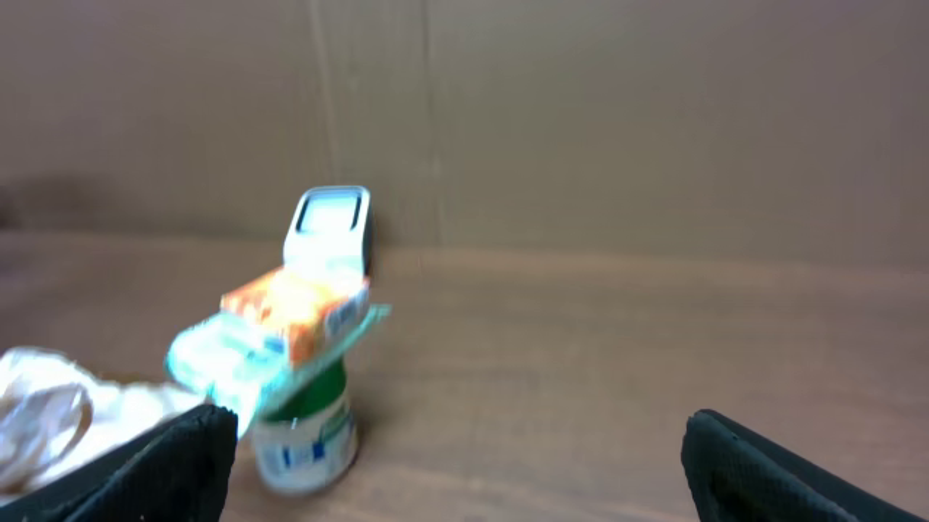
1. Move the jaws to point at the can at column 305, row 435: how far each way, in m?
0.094 m to the left; 0.143 m down
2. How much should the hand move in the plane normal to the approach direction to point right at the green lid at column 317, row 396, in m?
0.086 m to the left; 0.119 m down
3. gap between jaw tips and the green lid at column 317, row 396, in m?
~0.208 m
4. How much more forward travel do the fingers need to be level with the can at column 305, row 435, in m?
~0.140 m
